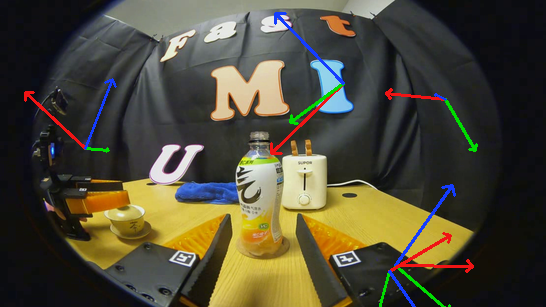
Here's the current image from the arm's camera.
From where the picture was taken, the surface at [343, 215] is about 357 mm away.
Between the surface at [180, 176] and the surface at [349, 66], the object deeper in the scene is the surface at [180, 176].
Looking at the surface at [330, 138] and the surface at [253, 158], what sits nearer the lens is the surface at [253, 158].
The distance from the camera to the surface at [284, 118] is 687 mm.
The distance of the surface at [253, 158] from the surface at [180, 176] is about 699 mm.
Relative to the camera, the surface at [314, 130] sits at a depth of 657 mm.
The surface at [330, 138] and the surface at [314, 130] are 80 mm apart.
